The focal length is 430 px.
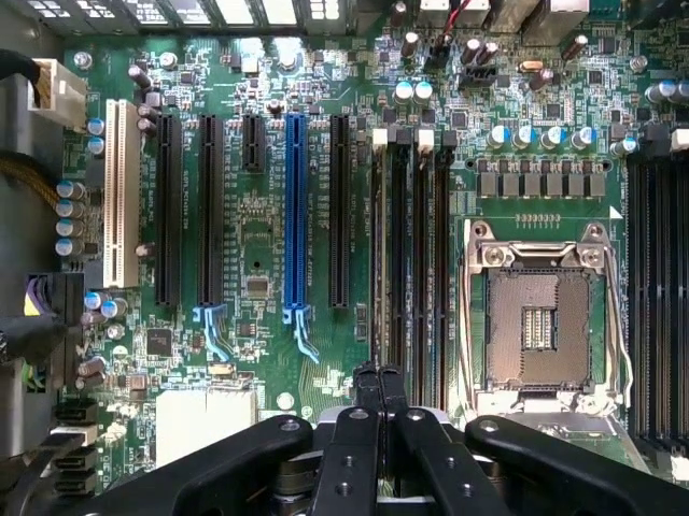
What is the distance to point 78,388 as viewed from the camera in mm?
197

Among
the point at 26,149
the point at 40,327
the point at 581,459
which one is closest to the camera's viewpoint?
the point at 581,459

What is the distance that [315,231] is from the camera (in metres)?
0.204

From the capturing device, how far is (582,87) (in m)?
0.204

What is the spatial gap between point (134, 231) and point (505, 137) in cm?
18.0

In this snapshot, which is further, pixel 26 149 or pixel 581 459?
pixel 26 149

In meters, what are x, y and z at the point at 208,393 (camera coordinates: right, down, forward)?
(-0.064, 0.062, 0.198)

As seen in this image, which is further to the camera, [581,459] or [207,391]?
[207,391]

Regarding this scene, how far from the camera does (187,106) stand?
0.204 metres

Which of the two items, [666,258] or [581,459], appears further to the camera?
[666,258]

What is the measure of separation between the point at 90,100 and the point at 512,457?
9.08 inches

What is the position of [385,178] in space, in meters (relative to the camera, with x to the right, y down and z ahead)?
(0.020, -0.040, 0.201)

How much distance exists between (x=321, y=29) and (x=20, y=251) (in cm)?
17.2

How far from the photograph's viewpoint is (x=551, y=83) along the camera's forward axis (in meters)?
0.203

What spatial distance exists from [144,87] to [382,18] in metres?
0.120

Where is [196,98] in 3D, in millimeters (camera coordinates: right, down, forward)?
(-72, -80, 205)

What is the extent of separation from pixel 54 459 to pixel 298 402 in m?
0.108

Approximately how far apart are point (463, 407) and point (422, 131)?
129mm

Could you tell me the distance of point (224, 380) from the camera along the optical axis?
0.668ft

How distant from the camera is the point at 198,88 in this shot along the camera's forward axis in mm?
205

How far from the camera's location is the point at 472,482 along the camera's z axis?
3.08 inches

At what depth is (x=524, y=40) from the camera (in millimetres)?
202

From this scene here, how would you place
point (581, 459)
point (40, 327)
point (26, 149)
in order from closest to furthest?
1. point (581, 459)
2. point (40, 327)
3. point (26, 149)
